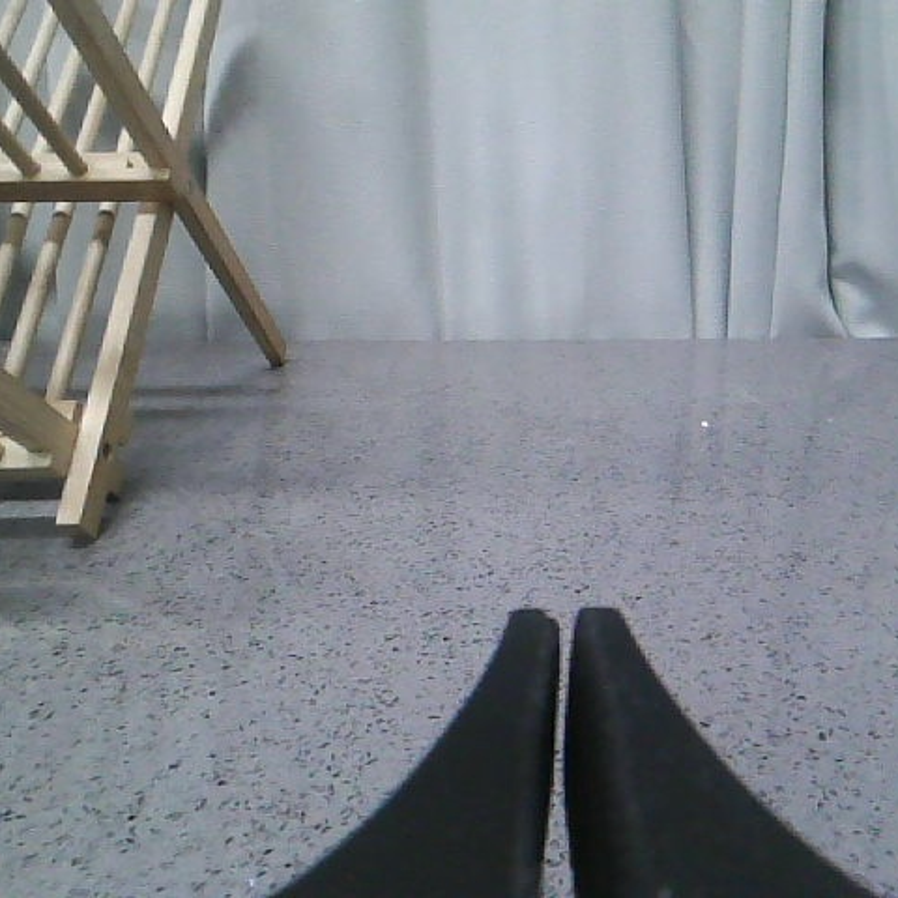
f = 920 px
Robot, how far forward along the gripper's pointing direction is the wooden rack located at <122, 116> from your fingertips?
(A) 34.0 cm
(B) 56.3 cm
(A) 34.0 cm
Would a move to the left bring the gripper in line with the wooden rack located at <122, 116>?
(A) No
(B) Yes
(B) Yes
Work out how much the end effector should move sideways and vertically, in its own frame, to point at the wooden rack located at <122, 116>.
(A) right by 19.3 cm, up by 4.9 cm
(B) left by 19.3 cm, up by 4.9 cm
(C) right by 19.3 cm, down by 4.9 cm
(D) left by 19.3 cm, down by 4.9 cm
(B) left by 19.3 cm, up by 4.9 cm
